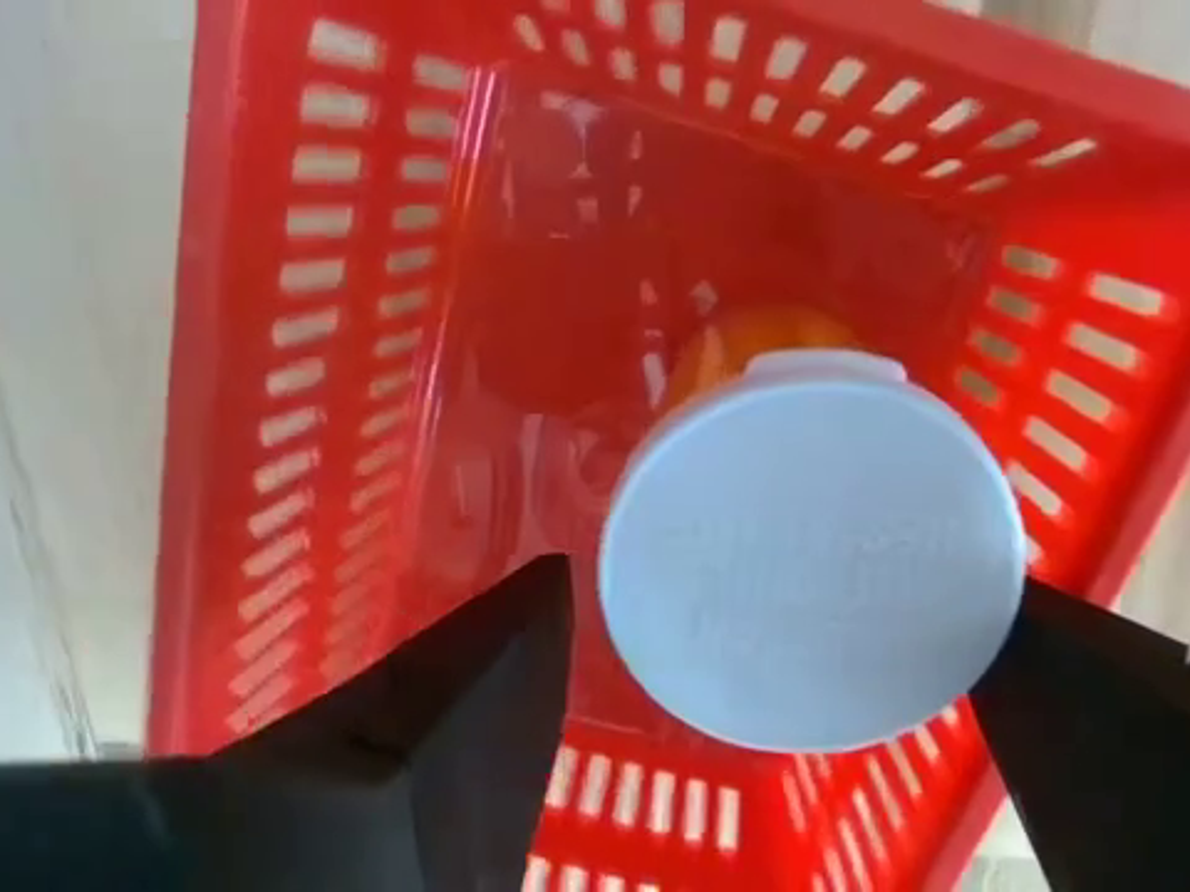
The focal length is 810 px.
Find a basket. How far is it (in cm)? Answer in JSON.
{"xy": [1131, 395], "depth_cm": 9.9}
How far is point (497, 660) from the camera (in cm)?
7.6
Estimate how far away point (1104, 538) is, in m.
0.10
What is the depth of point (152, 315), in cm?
14.5
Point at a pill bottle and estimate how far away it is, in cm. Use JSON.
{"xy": [809, 576], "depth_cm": 8.0}
